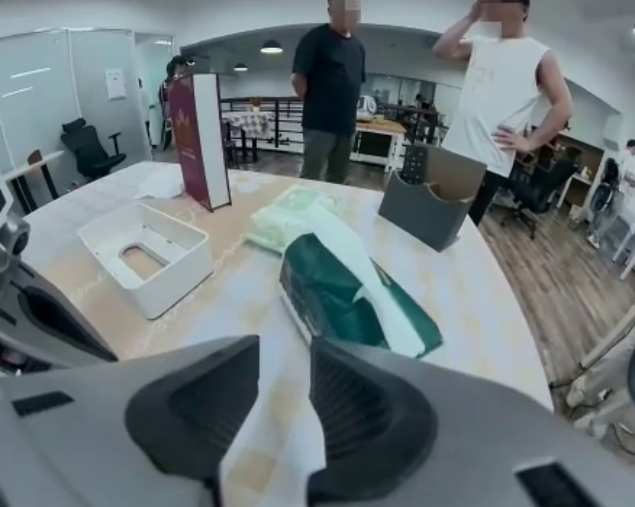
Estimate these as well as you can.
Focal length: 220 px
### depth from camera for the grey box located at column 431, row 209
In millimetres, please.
382 millimetres

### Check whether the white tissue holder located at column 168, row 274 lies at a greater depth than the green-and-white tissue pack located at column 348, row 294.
Yes

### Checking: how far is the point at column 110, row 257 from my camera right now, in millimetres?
271 millimetres

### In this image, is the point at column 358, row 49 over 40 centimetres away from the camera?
Yes

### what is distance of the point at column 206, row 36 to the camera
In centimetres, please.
246.1 centimetres

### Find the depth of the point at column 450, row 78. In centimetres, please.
314.8 centimetres

